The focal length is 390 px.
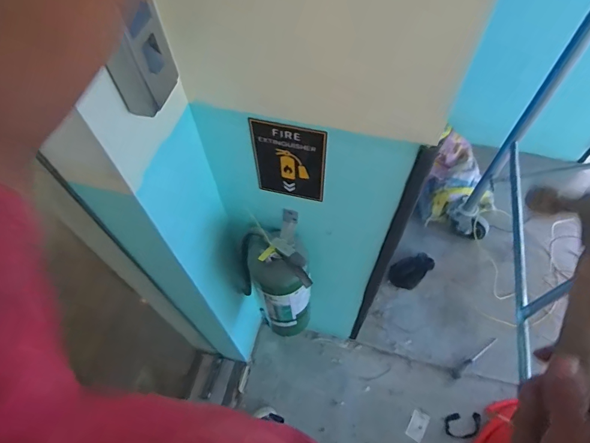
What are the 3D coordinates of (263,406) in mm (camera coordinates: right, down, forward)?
(-111, 649, 1359)

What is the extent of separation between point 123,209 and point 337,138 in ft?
2.156

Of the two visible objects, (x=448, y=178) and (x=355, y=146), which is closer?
(x=355, y=146)

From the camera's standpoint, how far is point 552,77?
102.1 centimetres

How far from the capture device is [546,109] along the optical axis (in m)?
1.516

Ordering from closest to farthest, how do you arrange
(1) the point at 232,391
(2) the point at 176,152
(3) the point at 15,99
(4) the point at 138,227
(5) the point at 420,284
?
(3) the point at 15,99
(2) the point at 176,152
(4) the point at 138,227
(1) the point at 232,391
(5) the point at 420,284

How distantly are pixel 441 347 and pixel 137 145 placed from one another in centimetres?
132.2

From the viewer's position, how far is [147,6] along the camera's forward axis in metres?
0.398

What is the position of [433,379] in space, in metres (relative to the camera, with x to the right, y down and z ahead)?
(0.494, 0.564, 1.379)

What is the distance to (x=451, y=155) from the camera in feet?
5.622

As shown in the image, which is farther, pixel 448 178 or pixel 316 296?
pixel 448 178

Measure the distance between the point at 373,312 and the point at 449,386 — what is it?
14.06 inches

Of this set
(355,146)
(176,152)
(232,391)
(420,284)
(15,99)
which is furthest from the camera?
(420,284)

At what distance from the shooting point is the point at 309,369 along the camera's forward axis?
4.633 ft

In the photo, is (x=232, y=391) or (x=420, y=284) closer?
(x=232, y=391)

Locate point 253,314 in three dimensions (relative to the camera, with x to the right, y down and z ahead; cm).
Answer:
(-14.6, 32.9, 137.1)

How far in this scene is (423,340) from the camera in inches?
57.23

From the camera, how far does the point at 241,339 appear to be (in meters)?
1.315

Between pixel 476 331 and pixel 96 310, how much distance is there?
1.434 meters

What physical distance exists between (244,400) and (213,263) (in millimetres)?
716

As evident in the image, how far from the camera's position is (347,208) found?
4.171ft

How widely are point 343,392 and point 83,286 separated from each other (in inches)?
40.80

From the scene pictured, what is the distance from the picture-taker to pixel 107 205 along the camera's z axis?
795 mm
